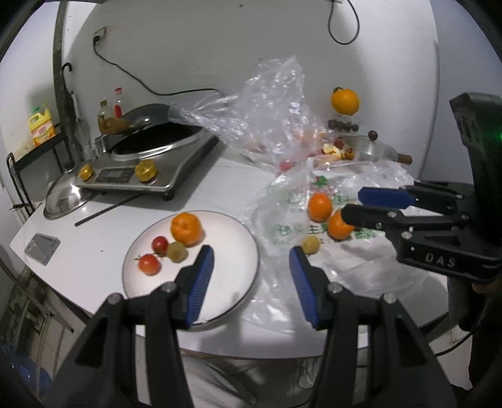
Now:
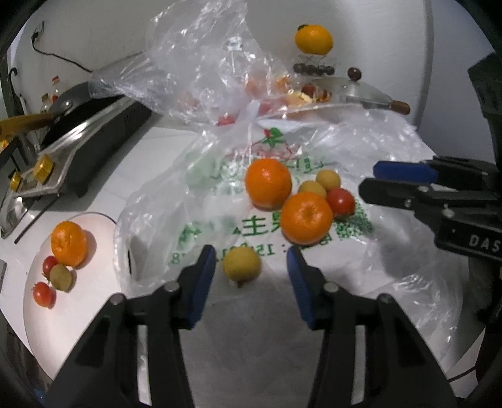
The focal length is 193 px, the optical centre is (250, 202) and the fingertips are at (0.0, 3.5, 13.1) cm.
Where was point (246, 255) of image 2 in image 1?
[314, 239]
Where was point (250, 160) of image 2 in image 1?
[307, 193]
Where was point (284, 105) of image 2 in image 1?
[327, 162]
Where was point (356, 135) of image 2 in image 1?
[368, 181]
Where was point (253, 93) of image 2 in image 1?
[304, 146]
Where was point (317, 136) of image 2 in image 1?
[346, 181]
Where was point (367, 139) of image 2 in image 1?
[375, 183]
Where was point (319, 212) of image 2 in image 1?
[346, 224]
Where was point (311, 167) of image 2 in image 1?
[341, 200]
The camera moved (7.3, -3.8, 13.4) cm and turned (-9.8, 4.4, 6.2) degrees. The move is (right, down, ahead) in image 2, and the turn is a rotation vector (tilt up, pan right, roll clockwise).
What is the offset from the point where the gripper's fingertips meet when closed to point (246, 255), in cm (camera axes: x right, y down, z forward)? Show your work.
In image 1: (314, 239)
Lens distortion: small
With the camera's turn undone = (314, 239) rotated by (9.8, -4.4, -6.2) degrees = (299, 199)
Disparity in y = 199 − 255 = -56 px
Pixels from centre = 199 − 202 = -3 px
Depth = (focal length × move down − pixels from centre × move ahead) / disparity = (193 × (-3.8) − (-3) × 13.4) / (-56) = (-733.4 − (-40.2)) / (-56) = -693.2 / (-56) = 12.4 cm
Right of the camera = (x − centre x) × depth / focal length = (246 − 250) × 12.4 / 193 = -0.3 cm
Down from the camera = (y − centre y) × depth / focal length = (255 − 202) × 12.4 / 193 = 3.4 cm
Offset = (right, down, depth) − fingertips = (-0.3, 3.4, 12.4) − (0.0, 3.5, 13.1) = (-0.3, -0.1, -0.7) cm
Between the fingers? yes
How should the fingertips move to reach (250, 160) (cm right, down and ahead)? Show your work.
In image 1: (307, 193)
Lens distortion: too large to triangulate
Depth ≈ 20.1 cm
Right of the camera = (x − centre x) × depth / focal length = (250 − 250) × 20.1 / 193 = 0.0 cm
Down from the camera = (y − centre y) × depth / focal length = (160 − 202) × 20.1 / 193 = -4.4 cm
Offset = (right, down, depth) − fingertips = (0.0, -4.4, 20.1) − (0.0, 3.5, 13.1) = (0.0, -7.9, 7.0) cm
Between the fingers? no
